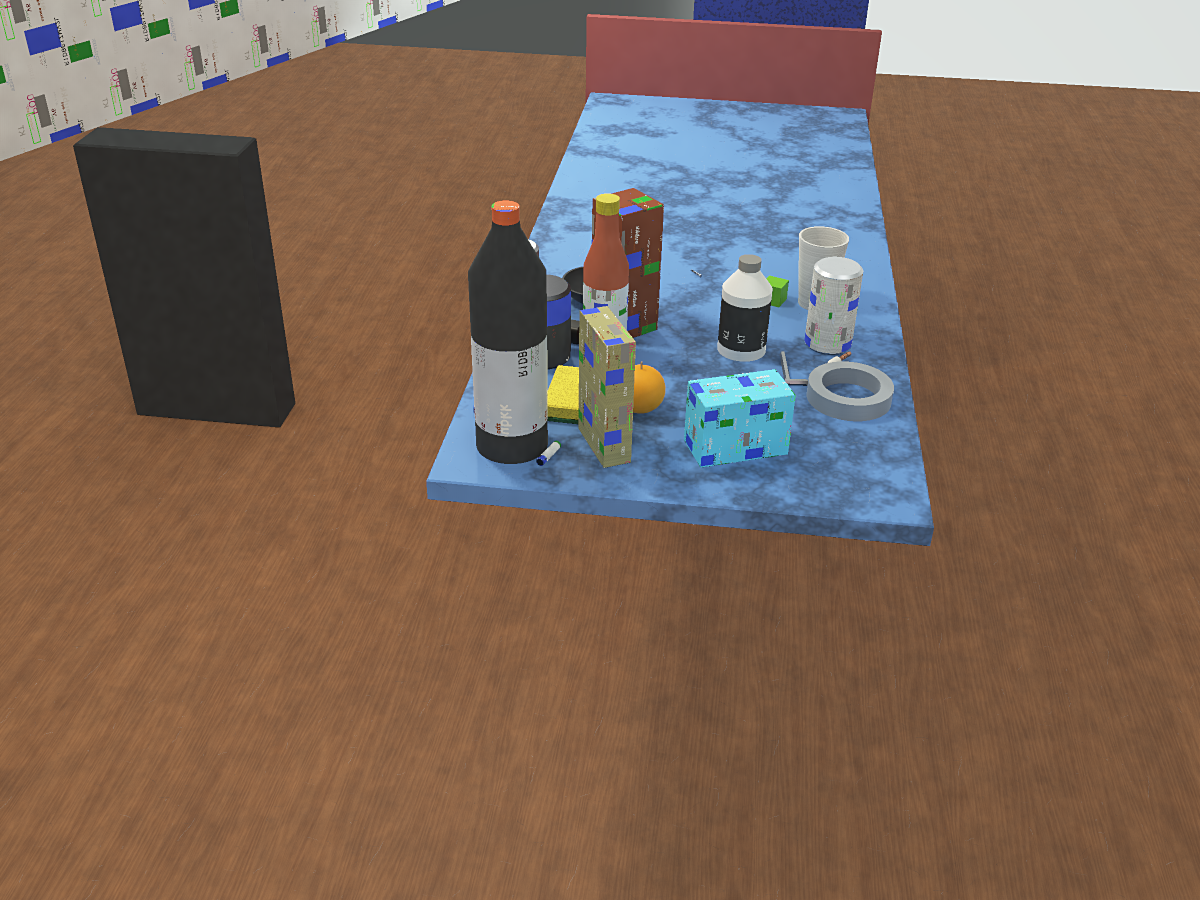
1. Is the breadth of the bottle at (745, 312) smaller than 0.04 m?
no
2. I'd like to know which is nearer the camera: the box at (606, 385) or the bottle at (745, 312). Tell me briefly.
Should be the box.
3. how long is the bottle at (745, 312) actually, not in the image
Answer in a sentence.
I make the bottle at (745, 312) about 0.15 m.
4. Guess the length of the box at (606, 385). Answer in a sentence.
It measures roughly 0.19 m.
